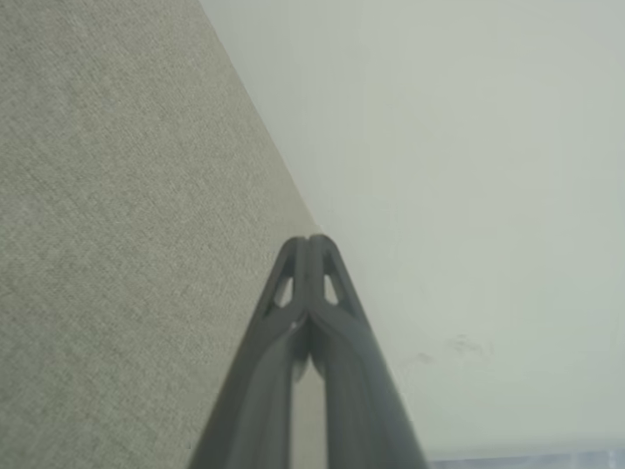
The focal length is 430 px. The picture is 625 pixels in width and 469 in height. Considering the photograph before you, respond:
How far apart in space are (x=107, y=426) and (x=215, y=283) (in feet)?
0.338

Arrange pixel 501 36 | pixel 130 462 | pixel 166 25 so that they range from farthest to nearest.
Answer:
pixel 501 36 → pixel 166 25 → pixel 130 462

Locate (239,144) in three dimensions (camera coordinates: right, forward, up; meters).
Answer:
(-0.061, 0.353, 0.074)

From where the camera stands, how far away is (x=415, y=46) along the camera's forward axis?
0.539 m

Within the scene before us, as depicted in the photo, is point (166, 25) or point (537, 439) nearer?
point (166, 25)

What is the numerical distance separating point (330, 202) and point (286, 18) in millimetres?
285

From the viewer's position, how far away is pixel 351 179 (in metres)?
0.672

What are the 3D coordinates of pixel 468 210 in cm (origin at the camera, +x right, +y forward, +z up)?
(25.5, 69.0, 4.0)

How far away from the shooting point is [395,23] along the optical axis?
0.524 m

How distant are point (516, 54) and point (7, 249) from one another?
581mm

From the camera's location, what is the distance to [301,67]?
57.0 centimetres

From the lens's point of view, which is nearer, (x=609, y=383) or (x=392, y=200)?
(x=392, y=200)

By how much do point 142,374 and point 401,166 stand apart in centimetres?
52.4

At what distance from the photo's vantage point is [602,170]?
62.6 cm

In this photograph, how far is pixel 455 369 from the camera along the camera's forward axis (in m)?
0.958

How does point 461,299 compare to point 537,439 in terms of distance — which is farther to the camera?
point 537,439

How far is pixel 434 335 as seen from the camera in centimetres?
89.1

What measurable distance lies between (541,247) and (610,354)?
14.70 inches

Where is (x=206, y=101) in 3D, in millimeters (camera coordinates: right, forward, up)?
(-79, 319, 100)

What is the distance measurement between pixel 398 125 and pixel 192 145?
15.50 inches

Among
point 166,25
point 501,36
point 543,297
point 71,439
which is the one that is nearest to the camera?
point 71,439

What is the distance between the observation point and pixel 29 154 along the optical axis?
172 millimetres

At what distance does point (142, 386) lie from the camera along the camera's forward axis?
20.2 cm
